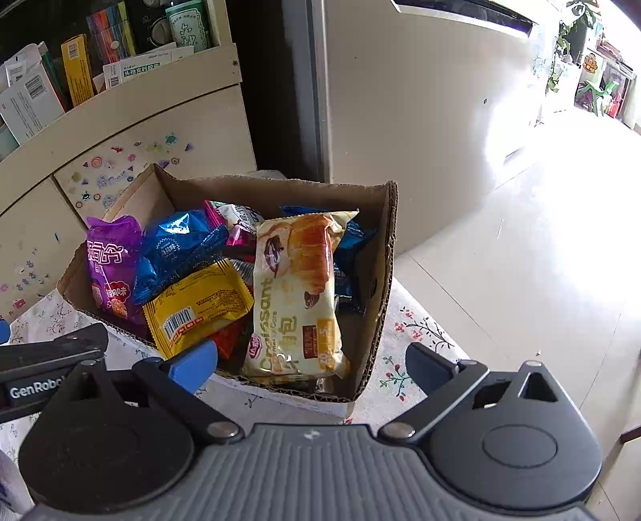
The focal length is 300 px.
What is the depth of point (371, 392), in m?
0.227
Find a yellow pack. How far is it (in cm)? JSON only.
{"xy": [196, 306], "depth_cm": 20.5}
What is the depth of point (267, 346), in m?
0.189
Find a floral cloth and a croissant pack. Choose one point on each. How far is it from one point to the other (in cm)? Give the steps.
Floral cloth: pixel (390, 393), depth ≈ 22.5 cm
Croissant pack: pixel (295, 342), depth ≈ 17.5 cm
Offset in the image plane ≈ 9.4 cm
Depth offset = 22.5 − 17.5 = 5.0 cm
Distance = √(offset in the image plane² + depth offset²) = √(9.4² + 5.0²) = 10.6 cm
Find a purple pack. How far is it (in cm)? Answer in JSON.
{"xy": [114, 243], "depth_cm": 20.9}
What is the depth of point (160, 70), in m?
0.251
